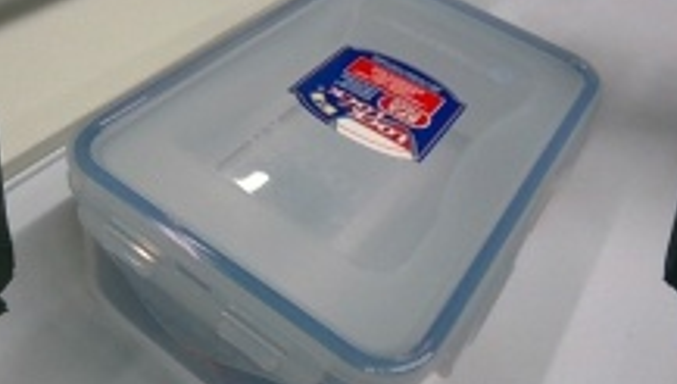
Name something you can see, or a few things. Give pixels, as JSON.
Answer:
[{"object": "clear lidded container", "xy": [347, 204]}]

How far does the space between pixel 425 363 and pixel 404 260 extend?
3.0 cm

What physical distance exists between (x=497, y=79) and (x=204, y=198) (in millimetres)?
132

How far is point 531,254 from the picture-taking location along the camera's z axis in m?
0.302

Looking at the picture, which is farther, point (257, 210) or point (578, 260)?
point (578, 260)

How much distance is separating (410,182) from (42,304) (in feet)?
0.433

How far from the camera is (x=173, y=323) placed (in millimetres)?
202

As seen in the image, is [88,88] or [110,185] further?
[88,88]

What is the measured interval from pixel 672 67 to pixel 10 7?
1.310ft

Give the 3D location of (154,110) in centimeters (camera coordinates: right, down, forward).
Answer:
(-5.9, -2.6, 21.1)

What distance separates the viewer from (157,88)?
0.217 metres

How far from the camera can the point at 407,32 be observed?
277 millimetres

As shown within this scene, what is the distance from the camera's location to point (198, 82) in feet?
0.738

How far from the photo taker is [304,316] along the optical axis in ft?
0.565

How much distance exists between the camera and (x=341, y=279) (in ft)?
0.601

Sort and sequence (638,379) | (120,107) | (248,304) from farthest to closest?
(638,379) → (120,107) → (248,304)

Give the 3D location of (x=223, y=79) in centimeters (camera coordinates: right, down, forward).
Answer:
(-4.0, -3.9, 22.9)

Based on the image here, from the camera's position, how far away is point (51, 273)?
23.9 centimetres
